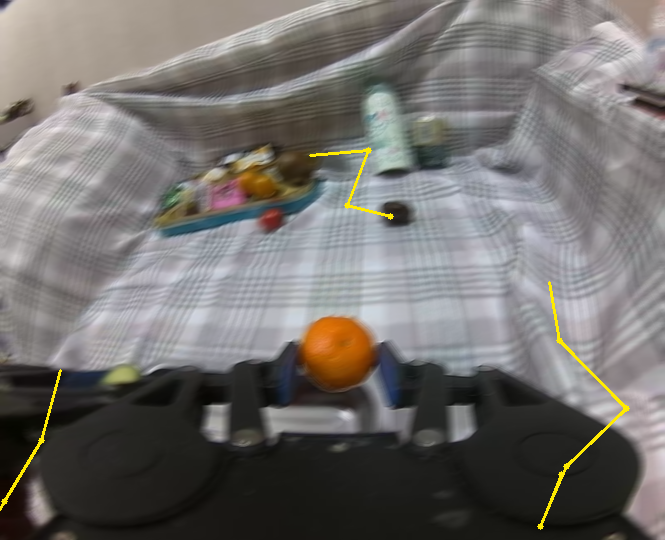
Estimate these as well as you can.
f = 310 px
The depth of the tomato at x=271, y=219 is 42.3 cm.
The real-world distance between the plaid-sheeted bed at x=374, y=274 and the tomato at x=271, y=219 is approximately 17.9 cm.
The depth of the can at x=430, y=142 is 48.2 cm.
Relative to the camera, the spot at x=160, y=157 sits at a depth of 56.5 cm.
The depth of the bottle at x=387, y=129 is 48.4 cm.
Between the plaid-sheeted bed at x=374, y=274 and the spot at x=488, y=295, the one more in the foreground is the spot at x=488, y=295.
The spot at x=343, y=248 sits 37.5 cm from the camera.
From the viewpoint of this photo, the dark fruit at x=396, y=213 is 38.0 cm away.
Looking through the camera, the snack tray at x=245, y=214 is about 46.0 cm away.
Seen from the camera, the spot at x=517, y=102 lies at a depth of 40.6 cm.
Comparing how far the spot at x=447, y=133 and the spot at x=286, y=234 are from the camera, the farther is the spot at x=447, y=133.
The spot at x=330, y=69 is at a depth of 47.2 cm.
